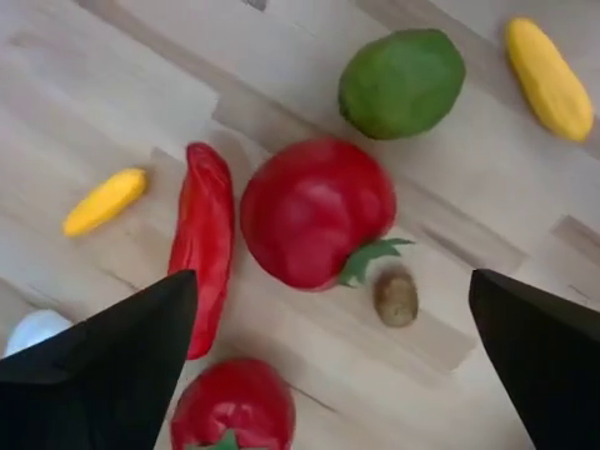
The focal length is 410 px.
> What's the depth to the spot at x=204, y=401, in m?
Its depth is about 0.218 meters.
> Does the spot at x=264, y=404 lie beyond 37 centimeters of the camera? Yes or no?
No.
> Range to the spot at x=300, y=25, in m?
It's 0.193 meters away.
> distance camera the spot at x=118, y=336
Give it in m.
Roughly 0.069 meters from the viewpoint.
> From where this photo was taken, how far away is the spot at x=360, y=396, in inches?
The depth is 10.4 inches.
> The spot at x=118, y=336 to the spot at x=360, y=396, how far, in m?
About 0.227 meters apart.
